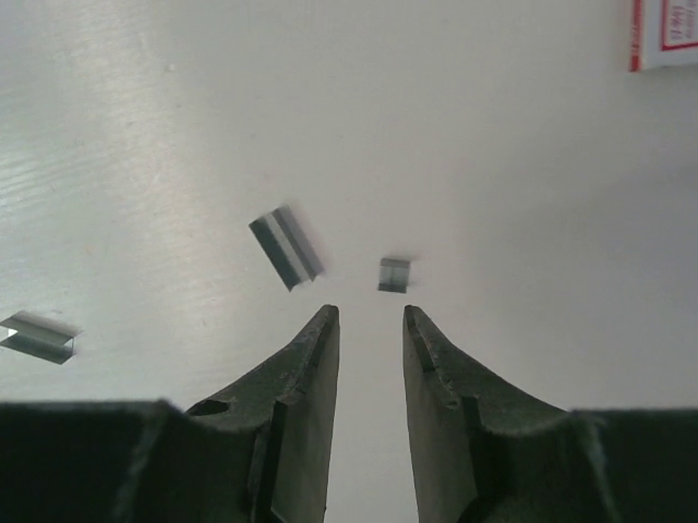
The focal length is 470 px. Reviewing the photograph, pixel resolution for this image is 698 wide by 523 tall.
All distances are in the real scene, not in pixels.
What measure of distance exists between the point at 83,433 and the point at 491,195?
18.2 cm

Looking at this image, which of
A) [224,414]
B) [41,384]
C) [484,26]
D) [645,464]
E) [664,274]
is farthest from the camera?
[41,384]

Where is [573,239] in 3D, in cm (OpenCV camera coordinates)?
(9.6, -1.0, 19.4)

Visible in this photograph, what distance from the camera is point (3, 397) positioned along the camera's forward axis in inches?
10.56

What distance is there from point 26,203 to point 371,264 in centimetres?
16.2

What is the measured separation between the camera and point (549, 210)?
191 millimetres

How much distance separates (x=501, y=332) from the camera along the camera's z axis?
21.4cm

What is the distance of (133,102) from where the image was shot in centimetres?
20.0

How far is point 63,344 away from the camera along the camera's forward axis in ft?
0.813

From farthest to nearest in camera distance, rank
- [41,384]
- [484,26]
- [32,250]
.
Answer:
[41,384] → [32,250] → [484,26]

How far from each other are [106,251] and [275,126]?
0.339 ft

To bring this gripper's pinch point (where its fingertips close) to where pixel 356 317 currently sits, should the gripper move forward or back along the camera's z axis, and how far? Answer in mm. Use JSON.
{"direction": "forward", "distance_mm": 72}

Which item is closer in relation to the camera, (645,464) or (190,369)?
(645,464)

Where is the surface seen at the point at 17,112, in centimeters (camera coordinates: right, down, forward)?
(-14.3, -6.4, 20.9)

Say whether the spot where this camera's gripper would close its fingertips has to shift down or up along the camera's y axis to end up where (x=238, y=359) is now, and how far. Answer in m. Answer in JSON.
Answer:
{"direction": "down", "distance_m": 0.032}

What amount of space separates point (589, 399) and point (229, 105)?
0.212m

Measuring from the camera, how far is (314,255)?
21.3 cm

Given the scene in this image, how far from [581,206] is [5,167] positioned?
0.253m

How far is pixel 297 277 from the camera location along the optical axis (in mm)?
217

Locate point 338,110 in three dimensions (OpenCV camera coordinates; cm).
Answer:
(-0.4, -6.1, 18.9)

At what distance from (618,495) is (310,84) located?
0.183 metres

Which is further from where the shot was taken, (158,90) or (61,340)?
(61,340)

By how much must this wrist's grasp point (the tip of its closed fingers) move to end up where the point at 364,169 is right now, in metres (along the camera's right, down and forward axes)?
(0.000, -0.056, 0.047)

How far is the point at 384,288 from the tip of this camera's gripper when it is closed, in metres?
0.065

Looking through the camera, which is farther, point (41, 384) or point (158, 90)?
point (41, 384)

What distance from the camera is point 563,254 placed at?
0.197 m

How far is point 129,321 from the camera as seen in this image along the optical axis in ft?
0.785
